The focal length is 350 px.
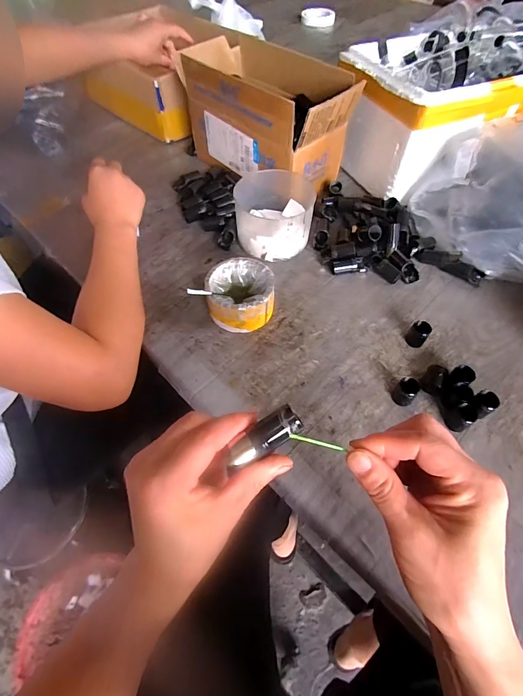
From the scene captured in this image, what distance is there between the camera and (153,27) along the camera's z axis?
661 mm

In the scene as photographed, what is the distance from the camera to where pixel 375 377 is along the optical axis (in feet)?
1.37

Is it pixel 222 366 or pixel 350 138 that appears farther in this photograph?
pixel 350 138

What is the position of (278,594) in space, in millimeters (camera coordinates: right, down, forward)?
(47, 672, 956)

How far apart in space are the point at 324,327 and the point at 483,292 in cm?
23.8

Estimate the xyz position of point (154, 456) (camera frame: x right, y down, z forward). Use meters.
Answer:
(-0.065, 0.067, 0.215)

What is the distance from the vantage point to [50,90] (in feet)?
2.16

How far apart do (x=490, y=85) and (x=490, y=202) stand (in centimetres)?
17.6

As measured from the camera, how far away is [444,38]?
0.57 metres

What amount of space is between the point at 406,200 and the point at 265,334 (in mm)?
339

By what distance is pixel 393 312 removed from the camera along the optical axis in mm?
471

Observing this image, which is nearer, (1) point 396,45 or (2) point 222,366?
(2) point 222,366

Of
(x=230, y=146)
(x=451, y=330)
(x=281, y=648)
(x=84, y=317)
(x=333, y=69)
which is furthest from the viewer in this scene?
(x=281, y=648)

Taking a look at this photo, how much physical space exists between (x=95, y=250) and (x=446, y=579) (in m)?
0.49

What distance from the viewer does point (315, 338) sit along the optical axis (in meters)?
0.45

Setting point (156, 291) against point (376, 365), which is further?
point (156, 291)

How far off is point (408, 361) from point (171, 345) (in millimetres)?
294

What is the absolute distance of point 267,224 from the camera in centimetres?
49.1

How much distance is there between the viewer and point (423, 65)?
0.54 metres

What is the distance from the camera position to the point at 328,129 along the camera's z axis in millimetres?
513

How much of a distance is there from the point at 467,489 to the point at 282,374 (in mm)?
249

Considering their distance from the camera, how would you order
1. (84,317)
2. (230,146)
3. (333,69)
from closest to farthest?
(84,317), (333,69), (230,146)

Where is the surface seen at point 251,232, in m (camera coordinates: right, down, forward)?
(-0.014, -0.164, 0.498)
